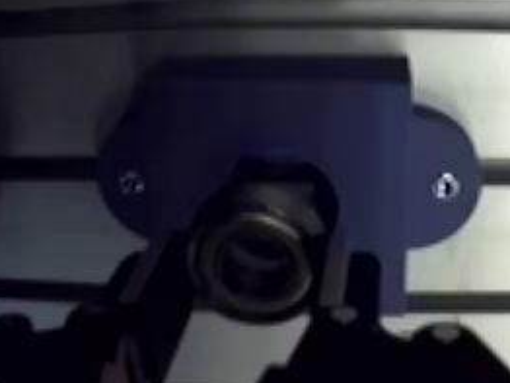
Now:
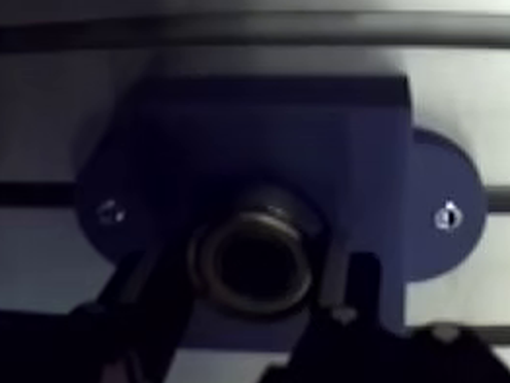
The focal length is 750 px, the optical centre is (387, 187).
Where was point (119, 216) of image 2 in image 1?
[139, 187]
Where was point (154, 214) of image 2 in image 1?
[173, 183]
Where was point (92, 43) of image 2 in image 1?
[115, 26]
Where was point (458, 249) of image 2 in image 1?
[455, 218]
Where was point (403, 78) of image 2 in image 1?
[404, 59]
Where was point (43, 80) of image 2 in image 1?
[68, 61]
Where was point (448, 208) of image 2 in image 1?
[445, 179]
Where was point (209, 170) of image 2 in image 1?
[225, 141]
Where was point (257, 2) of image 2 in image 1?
out of view
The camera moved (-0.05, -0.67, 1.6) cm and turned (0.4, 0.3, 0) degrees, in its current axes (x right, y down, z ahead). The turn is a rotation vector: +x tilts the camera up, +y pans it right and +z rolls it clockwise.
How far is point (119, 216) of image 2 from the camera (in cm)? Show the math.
In image 1: (139, 187)
Lens distortion: too large to triangulate
Estimated depth ≈ 20.6 cm
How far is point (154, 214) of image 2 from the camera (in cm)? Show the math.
In image 1: (173, 183)
Lens distortion: too large to triangulate
Estimated depth ≈ 18.8 cm
